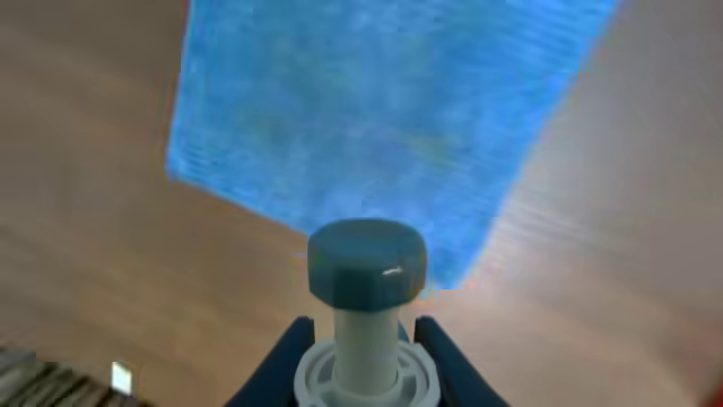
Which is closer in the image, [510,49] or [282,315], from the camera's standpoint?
[510,49]

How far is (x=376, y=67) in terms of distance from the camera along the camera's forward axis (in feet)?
0.963

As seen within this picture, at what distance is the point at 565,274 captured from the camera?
0.325 m

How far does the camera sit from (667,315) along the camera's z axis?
12.77 inches

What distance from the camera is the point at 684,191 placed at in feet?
0.965

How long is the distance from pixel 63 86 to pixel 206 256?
0.201 m

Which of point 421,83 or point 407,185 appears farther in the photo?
point 407,185

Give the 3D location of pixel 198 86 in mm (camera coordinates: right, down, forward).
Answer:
(-135, -103, 316)

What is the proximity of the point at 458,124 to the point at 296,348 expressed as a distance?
257 millimetres

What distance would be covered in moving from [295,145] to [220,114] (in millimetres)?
71

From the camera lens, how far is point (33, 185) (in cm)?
36.7

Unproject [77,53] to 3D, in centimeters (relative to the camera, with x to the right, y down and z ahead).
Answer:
(-24.6, -13.4, 32.2)

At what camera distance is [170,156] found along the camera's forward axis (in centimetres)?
33.9

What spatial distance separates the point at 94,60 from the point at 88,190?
0.125m

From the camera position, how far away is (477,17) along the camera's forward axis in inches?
10.82

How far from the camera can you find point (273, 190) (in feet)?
1.098

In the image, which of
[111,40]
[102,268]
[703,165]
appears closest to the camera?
[703,165]

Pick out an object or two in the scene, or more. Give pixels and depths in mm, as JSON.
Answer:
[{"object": "cloth", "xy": [384, 124], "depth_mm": 305}, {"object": "grey plunger button", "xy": [367, 262], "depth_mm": 69}]
